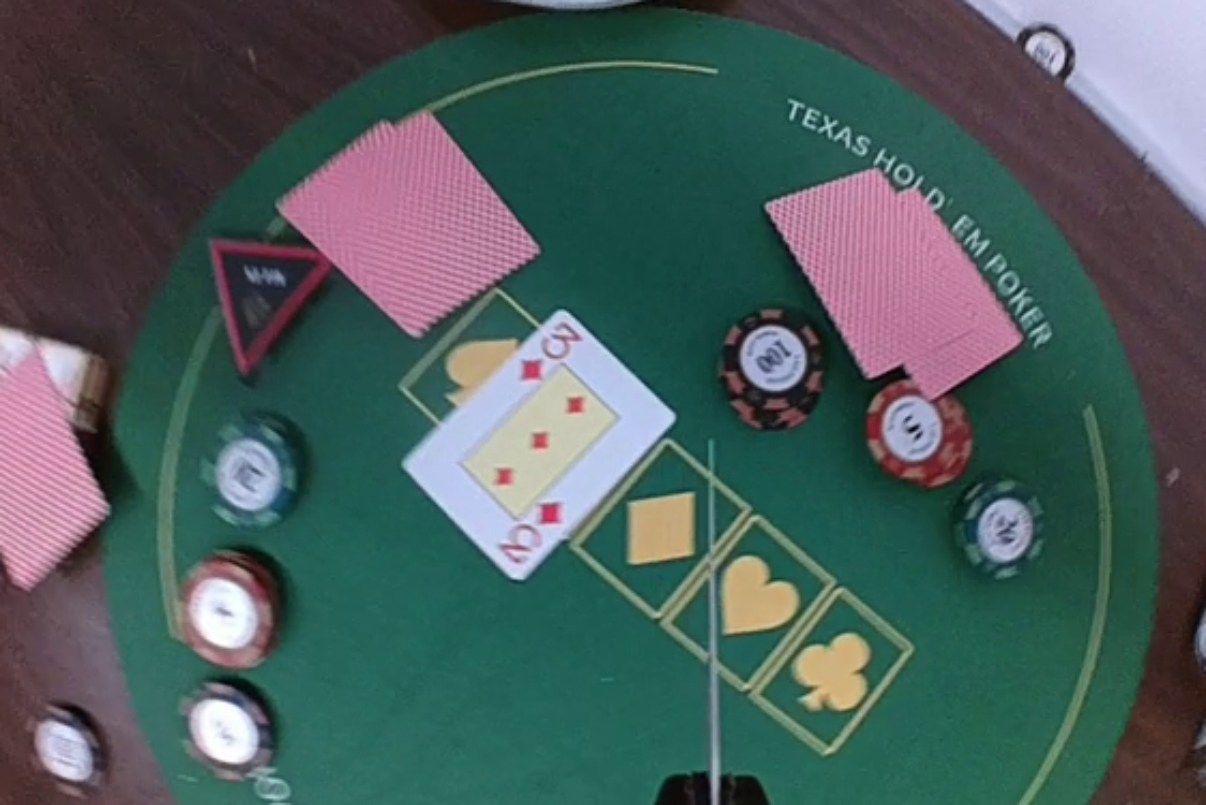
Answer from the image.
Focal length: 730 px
[request] If this camera image were flipped horizontally once, which side of the green chip seen at (998, 529) would the card seen at (526, 458) be on: right or left?
[reply] right
[request] To make the card seen at (526, 458)'s bounding box enclose the green chip seen at (998, 529) as well, do you extend it on the left or right side?
[reply] right
